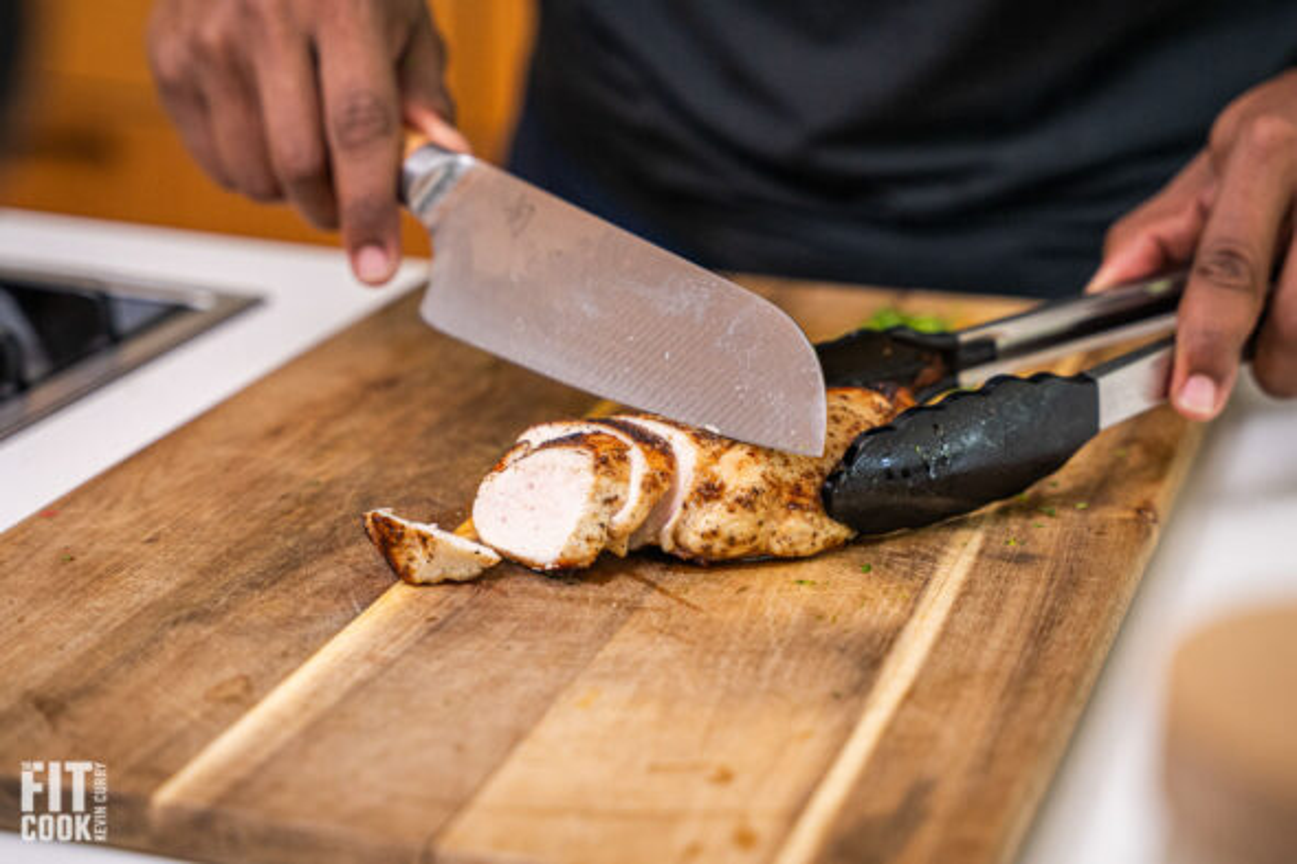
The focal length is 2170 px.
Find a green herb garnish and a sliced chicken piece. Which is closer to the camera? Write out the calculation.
Green herb garnish: pixel (904, 319), depth ≈ 96.0 cm
Sliced chicken piece: pixel (759, 486), depth ≈ 76.8 cm
Comparison: 76.8 < 96.0
Closer: sliced chicken piece
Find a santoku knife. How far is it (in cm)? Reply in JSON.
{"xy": [607, 308], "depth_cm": 82.4}
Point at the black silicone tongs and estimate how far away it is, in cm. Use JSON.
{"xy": [1001, 410], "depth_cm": 78.0}
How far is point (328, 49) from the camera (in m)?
0.91
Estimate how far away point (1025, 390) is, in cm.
78.6
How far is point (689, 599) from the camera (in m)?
0.75
